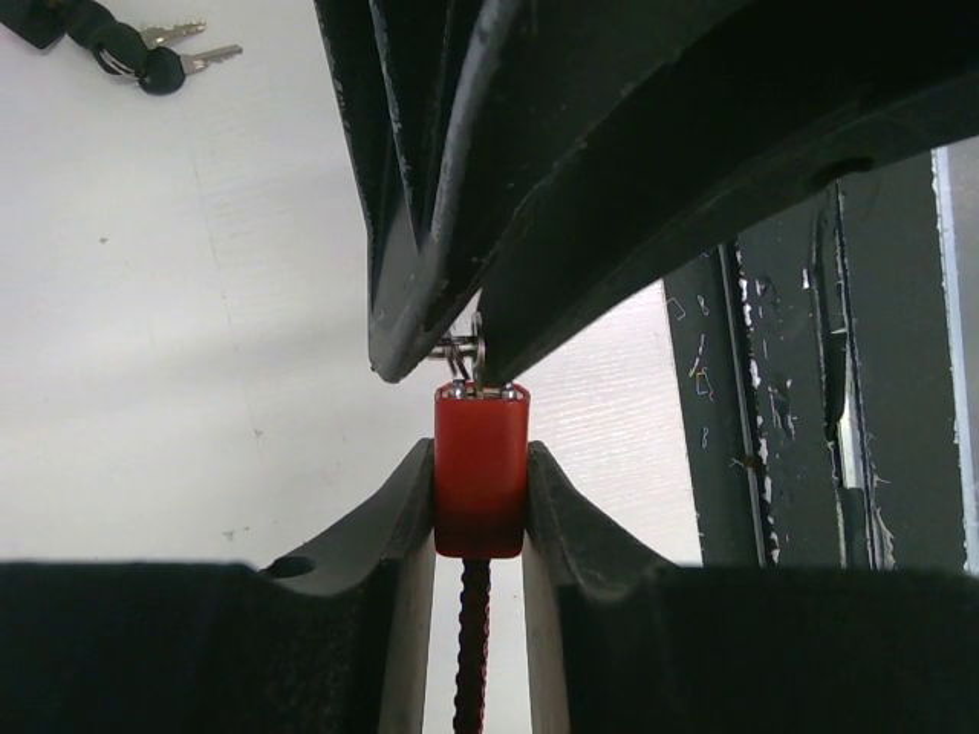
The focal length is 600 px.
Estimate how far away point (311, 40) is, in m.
0.306
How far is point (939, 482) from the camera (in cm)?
35.3
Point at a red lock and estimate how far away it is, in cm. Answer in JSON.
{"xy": [481, 428], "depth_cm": 11.0}
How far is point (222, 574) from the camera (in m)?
0.036
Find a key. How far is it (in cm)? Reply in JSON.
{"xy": [169, 68], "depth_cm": 29.7}
